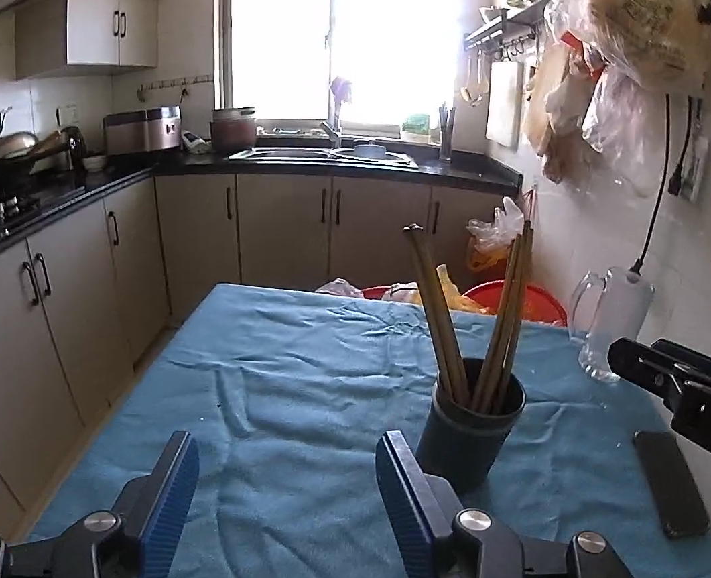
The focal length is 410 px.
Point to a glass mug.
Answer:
(607, 317)

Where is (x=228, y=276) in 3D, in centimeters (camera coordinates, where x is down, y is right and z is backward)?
(-5.8, -53.8, -169.4)

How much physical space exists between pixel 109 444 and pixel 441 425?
316mm

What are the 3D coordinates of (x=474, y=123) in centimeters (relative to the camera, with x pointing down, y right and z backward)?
(-79.1, 58.7, -180.1)

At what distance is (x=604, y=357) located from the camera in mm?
529

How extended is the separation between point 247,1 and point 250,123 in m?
0.76

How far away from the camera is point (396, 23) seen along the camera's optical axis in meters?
1.76

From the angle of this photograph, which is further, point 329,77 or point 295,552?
point 329,77

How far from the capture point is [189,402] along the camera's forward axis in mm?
408

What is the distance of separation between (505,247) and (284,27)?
5.065 feet

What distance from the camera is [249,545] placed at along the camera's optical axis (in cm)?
26.9

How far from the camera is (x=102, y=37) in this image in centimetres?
126.5

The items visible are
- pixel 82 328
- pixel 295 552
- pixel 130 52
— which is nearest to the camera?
pixel 295 552

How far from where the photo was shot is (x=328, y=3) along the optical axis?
5.693ft

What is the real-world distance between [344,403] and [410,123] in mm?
1788

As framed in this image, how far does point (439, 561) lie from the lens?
0.230ft

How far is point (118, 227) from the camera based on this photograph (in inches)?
50.44

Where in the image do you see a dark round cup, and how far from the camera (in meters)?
(470, 431), 0.305 meters

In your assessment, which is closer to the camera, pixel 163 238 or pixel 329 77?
pixel 163 238

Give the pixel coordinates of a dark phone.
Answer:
[671, 491]
